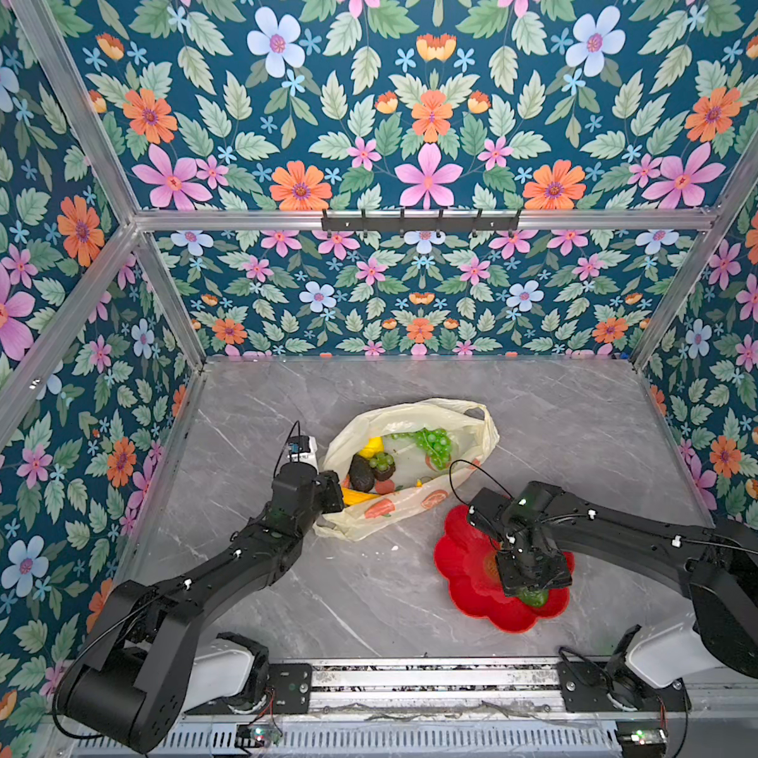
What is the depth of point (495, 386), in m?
1.18
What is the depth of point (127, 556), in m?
0.95
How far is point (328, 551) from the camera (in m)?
0.91
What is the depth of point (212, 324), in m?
1.19
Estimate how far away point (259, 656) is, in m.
0.67
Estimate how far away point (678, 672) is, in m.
0.58
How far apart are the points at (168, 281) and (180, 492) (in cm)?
48.5
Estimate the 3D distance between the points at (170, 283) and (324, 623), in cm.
81.7
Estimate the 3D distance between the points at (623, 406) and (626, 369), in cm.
14.2
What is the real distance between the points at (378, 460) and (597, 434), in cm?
52.1
